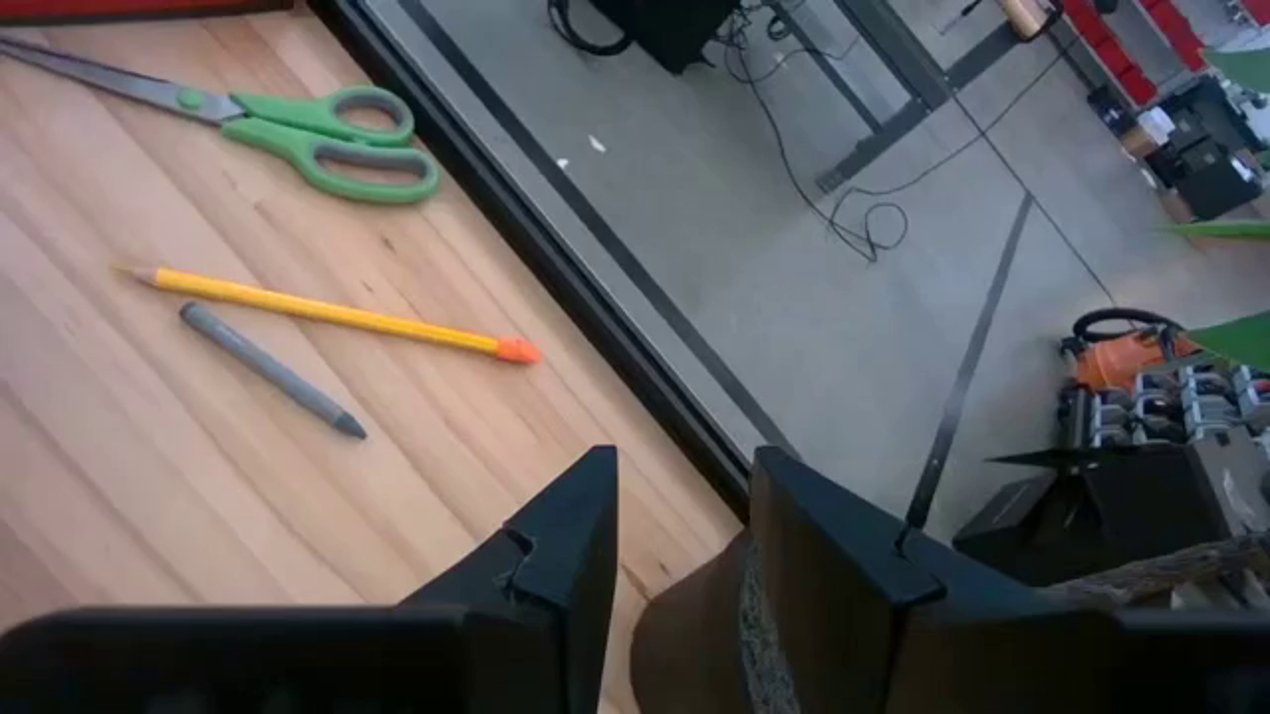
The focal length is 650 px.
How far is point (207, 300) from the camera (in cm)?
27.1
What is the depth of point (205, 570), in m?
0.231
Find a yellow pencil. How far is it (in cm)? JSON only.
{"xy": [508, 348], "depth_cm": 33.9}
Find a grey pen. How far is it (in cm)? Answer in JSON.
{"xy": [195, 316], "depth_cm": 26.1}
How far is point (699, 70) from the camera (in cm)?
238.9
